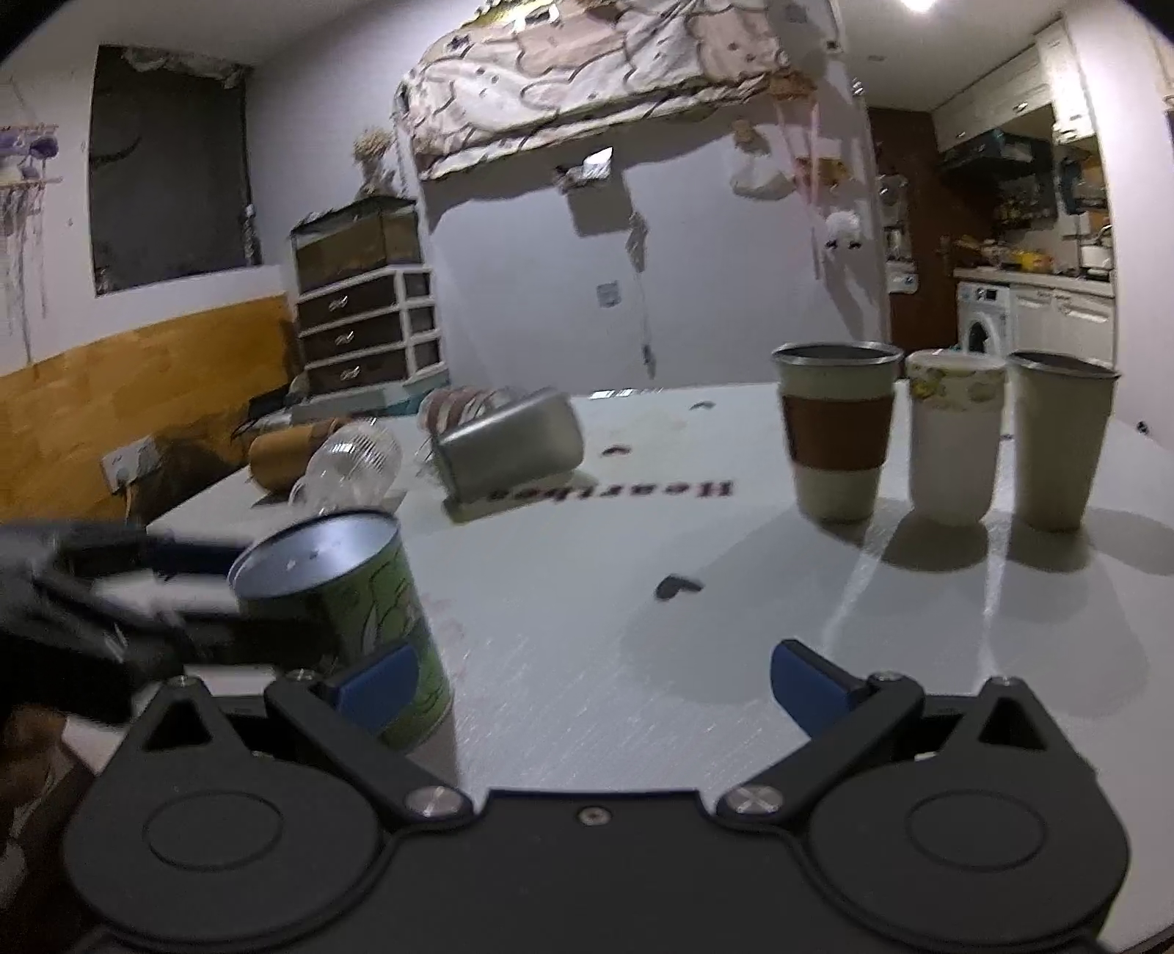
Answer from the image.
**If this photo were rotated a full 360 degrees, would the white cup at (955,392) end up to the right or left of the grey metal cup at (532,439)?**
right

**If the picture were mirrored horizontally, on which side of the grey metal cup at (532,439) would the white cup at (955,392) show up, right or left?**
left

